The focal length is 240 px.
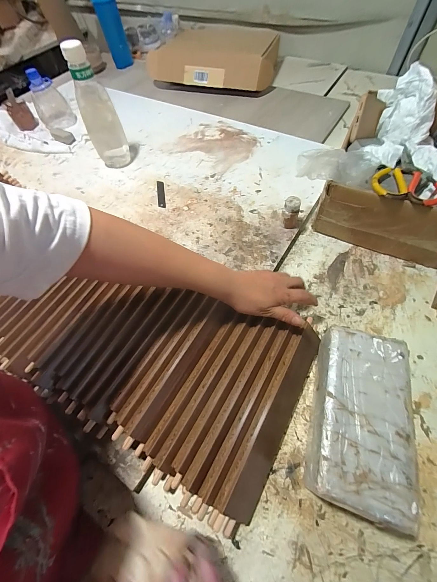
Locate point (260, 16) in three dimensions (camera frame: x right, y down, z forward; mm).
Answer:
(167, -1080, 954)

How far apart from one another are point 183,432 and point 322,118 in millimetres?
882

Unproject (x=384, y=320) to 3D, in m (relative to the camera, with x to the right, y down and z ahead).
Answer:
(0.283, 0.050, 0.414)

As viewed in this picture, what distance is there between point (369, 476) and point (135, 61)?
151.4 centimetres

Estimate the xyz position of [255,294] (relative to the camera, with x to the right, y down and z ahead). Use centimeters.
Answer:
(5.0, 0.4, 32.8)

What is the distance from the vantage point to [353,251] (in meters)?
0.490

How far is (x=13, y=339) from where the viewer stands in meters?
0.368

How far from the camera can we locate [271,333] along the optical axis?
36.6cm

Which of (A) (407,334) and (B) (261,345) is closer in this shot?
(B) (261,345)

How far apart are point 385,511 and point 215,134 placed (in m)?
0.841

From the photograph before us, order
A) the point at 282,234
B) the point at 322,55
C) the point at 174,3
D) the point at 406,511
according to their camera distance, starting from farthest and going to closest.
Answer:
the point at 174,3 → the point at 322,55 → the point at 282,234 → the point at 406,511

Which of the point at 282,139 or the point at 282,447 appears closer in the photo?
the point at 282,447

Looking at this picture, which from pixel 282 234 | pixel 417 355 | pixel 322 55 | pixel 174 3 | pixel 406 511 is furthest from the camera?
pixel 174 3

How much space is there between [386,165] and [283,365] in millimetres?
403

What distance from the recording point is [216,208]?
1.815ft

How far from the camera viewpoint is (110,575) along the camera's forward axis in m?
0.214

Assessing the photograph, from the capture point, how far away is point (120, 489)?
31.3 cm

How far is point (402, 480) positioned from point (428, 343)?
0.758ft

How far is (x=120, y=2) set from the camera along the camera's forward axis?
1242 mm

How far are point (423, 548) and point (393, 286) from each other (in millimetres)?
359

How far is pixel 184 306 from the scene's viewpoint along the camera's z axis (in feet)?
1.214

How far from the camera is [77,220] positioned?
8.81 inches

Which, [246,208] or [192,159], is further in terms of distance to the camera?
[192,159]
